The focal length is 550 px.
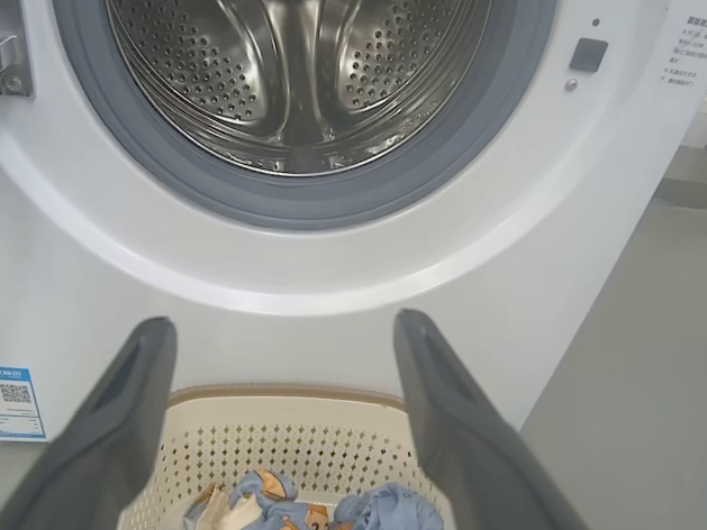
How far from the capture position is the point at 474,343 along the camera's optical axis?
52.8 cm

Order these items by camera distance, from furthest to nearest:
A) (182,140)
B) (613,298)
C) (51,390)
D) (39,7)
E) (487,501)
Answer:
(613,298)
(51,390)
(182,140)
(39,7)
(487,501)

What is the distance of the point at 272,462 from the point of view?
551 millimetres

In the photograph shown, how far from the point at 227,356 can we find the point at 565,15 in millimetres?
378

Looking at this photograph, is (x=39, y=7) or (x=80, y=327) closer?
(x=39, y=7)

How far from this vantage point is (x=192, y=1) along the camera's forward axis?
57.6 centimetres

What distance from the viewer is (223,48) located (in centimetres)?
61.3

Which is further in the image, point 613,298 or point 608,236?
point 613,298

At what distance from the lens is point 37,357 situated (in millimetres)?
467

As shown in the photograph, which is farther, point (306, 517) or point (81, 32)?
point (306, 517)

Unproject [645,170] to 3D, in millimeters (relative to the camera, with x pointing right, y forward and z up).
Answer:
(223, 441, 72)

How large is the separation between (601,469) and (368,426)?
1.039 feet

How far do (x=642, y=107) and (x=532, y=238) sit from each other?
0.12m

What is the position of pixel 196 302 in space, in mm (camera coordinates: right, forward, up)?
(-129, 453, -33)

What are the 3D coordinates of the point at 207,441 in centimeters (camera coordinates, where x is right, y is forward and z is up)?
(-13.6, 51.8, -16.6)

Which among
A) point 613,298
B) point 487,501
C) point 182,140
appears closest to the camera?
point 487,501

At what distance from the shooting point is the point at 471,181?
0.44 m

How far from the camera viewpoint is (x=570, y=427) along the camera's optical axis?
2.385ft

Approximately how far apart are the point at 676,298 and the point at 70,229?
1005 mm

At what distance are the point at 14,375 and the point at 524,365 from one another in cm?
47.2

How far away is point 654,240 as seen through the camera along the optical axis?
1.19 meters

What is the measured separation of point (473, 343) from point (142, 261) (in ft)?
0.99

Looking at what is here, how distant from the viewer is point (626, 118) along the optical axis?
0.41 metres
